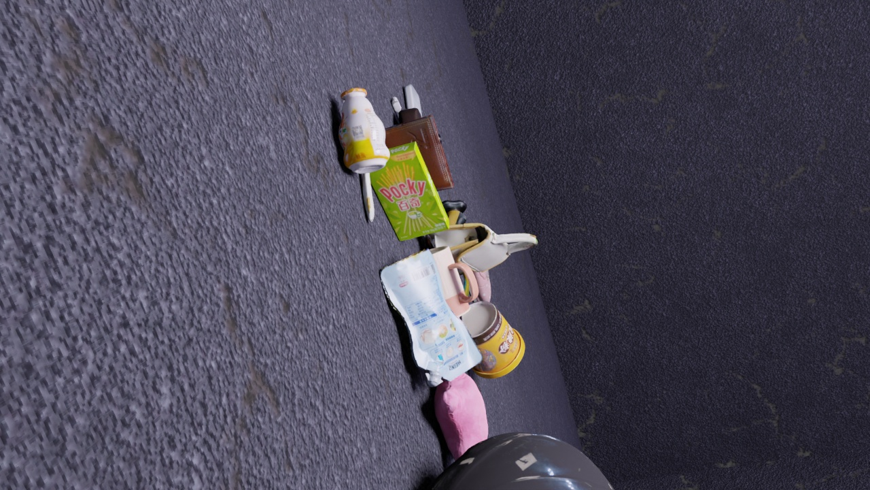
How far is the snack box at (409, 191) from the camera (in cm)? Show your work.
Endpoints: (389, 148), (426, 235)
True span ≈ 14.2 cm
Apparent span = √((426 − 389)² + (235 − 148)²) = 95 px
Focal length ≈ 620 px
Depth = focal length × true span ÷ apparent span = 620 × 14.2 ÷ 95 = 92.7 cm
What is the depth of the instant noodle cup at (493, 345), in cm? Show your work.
Endpoints: (484, 301), (501, 376)
True span ≈ 15.1 cm
Apparent span = √((501 − 484)² + (376 − 301)²) = 77 px
Depth = focal length × true span ÷ apparent span = 620 × 15.1 ÷ 77 = 121.6 cm
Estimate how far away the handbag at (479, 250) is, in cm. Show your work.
Endpoints: (433, 234), (537, 242)
True span ≈ 18.6 cm
Apparent span = √((537 − 433)² + (242 − 234)²) = 104 px
Depth = focal length × true span ÷ apparent span = 620 × 18.6 ÷ 104 = 110.9 cm
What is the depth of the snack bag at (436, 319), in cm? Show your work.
Endpoints: (399, 260), (455, 378)
True span ≈ 18.9 cm
Apparent span = √((455 − 399)² + (378 − 260)²) = 131 px
Depth = focal length × true span ÷ apparent span = 620 × 18.9 ÷ 131 = 89.5 cm
